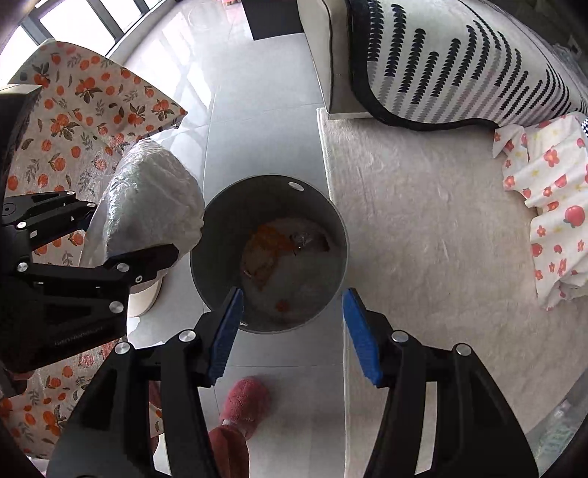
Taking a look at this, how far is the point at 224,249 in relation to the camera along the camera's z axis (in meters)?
0.409

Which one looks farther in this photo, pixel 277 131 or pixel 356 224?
pixel 277 131

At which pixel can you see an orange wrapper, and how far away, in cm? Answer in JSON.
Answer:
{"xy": [265, 244], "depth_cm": 54.6}

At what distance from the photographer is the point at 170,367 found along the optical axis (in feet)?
0.200

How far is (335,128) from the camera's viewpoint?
2.070 feet

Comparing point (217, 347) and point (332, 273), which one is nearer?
point (217, 347)

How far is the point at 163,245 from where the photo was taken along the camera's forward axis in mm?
127

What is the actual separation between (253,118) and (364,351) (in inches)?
30.41

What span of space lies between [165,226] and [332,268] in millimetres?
438

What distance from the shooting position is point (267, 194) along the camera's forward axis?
0.362 metres

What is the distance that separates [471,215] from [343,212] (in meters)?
0.400

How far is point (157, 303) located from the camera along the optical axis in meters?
0.588

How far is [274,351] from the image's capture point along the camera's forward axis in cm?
52.7

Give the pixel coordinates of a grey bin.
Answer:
(332,234)

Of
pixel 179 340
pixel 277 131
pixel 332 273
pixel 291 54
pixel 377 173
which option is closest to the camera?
pixel 179 340

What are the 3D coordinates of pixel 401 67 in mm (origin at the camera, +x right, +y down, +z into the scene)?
(230, -361, 342)

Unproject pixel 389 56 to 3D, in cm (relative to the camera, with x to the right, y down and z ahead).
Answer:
(19.3, -36.5, 31.9)

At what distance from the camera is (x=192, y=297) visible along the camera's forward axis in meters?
0.580

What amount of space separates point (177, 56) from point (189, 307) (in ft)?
4.613
